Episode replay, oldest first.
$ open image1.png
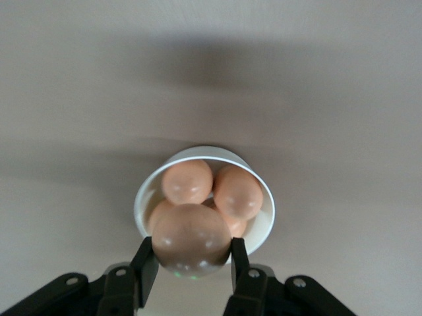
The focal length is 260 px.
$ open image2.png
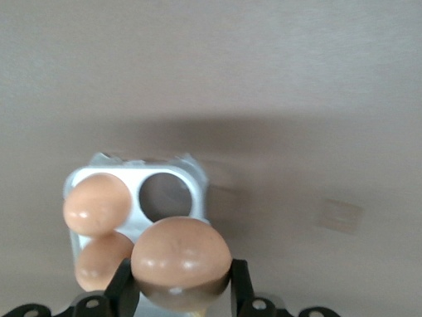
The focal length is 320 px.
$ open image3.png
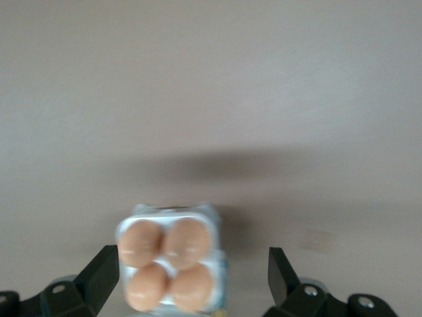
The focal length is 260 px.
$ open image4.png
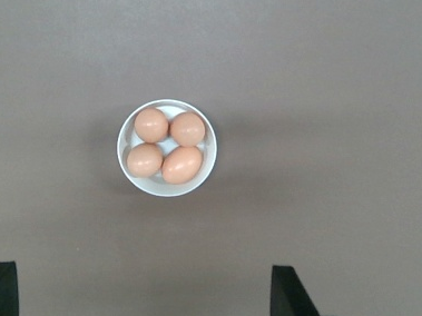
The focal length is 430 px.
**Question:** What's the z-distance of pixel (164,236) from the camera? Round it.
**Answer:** 59 cm

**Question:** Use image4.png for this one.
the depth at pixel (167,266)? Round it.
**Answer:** 60 cm

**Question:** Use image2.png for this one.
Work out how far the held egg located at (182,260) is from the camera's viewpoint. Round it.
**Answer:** 13 cm

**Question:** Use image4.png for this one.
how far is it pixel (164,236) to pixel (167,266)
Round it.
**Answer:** 4 cm

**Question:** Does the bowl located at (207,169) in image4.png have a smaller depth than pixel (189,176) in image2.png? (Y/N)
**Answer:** N

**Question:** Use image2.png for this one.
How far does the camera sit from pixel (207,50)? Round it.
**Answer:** 23 cm

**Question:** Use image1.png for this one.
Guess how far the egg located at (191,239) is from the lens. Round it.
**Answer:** 13 cm

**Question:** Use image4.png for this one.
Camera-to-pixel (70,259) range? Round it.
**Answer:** 59 cm

